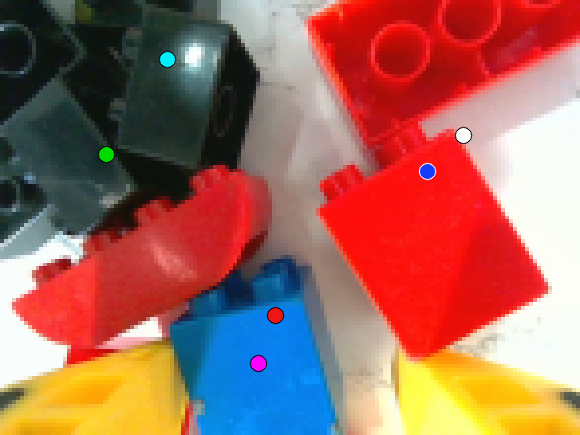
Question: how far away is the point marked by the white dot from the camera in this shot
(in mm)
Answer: 99

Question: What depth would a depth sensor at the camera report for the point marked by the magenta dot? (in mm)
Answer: 79

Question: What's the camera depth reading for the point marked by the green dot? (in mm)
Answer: 77

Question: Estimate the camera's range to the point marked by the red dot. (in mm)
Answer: 77

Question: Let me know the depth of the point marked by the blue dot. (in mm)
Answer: 71

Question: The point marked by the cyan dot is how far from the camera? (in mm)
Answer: 74

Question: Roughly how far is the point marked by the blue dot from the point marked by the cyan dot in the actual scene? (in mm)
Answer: 58

